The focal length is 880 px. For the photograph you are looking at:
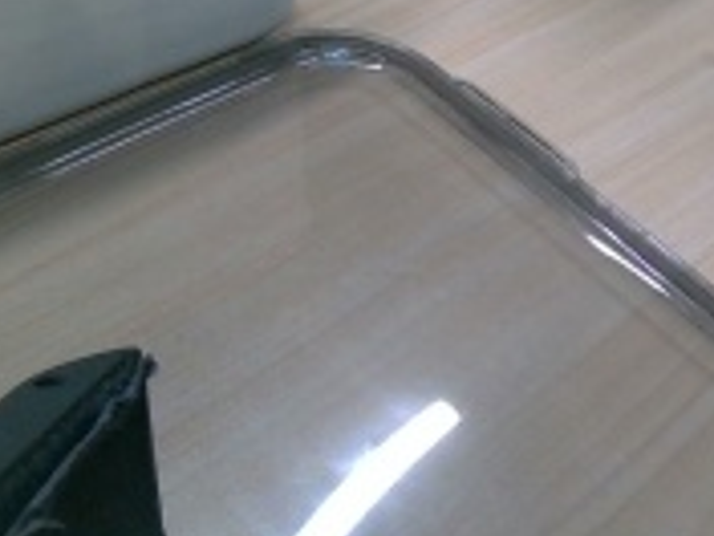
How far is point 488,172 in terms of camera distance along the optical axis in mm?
209

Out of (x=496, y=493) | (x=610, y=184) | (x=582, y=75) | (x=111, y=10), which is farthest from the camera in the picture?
(x=582, y=75)

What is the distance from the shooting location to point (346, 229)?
0.194m

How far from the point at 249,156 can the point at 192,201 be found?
1.8cm

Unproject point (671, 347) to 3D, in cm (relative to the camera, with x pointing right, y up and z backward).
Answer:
(6.7, -1.7, -18.2)

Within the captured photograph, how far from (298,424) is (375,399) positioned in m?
0.015

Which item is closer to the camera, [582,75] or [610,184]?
[610,184]

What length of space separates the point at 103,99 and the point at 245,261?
0.178ft

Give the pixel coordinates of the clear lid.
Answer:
[590,310]

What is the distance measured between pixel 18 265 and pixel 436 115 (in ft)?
0.334

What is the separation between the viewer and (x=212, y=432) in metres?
0.160

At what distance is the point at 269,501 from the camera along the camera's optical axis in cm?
15.3

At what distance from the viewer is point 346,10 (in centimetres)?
24.5

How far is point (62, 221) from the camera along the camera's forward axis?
0.187m

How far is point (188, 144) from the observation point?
0.205 metres

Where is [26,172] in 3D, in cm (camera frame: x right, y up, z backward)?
(-6.9, 2.0, -19.2)

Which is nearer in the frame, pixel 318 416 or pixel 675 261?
pixel 318 416

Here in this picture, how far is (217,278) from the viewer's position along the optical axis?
0.182 m
